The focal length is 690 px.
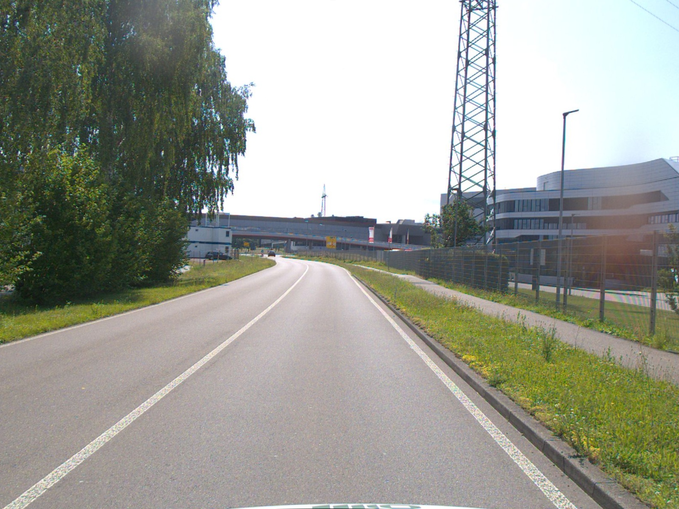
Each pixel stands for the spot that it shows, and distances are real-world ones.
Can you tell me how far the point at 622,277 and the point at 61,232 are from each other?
13885 mm

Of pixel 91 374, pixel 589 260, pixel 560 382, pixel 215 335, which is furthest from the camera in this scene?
pixel 589 260

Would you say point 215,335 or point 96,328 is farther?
point 96,328

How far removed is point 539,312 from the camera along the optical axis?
18512 mm

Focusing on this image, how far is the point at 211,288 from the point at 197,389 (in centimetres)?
2166

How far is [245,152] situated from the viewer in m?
39.2

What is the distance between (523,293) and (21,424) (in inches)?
716

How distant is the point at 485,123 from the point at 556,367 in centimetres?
5477

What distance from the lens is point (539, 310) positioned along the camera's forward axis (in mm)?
19086

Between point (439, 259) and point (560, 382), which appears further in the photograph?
point (439, 259)

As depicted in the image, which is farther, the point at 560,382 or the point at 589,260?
the point at 589,260

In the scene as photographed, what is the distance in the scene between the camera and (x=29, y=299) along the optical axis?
1888cm

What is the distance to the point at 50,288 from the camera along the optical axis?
61.5 ft

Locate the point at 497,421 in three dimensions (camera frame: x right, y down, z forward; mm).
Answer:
(1447, 1457, 6310)

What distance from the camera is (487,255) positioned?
27.9m

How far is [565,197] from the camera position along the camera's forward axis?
1081 inches

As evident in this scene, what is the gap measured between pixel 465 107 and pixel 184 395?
6068 centimetres

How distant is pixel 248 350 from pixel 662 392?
6.00 metres

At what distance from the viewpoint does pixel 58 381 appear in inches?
310

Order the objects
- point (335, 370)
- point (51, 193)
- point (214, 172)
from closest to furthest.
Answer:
point (335, 370)
point (51, 193)
point (214, 172)

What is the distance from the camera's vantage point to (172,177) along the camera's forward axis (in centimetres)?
3447

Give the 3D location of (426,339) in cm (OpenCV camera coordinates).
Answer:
(155, 143, 1219)

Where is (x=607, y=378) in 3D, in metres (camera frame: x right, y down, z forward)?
(3.00, 1.32, 7.72)
